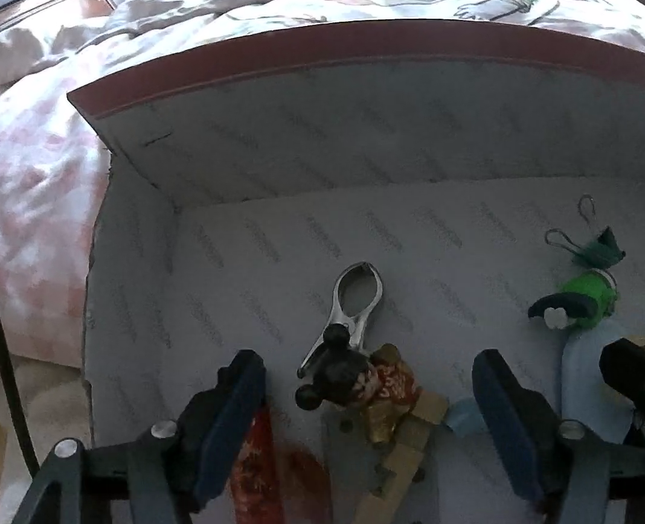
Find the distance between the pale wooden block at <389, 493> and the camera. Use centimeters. Approximately 11 centimeters.
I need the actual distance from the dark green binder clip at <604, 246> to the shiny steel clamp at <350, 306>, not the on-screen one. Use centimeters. Approximately 11 centimeters.
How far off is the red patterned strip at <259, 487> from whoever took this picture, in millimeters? Approximately 123 millimeters.
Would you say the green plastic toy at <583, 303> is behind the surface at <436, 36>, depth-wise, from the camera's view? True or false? True.
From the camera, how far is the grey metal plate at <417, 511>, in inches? Approximately 5 inches.
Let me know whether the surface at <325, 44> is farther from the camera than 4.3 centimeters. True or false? True.
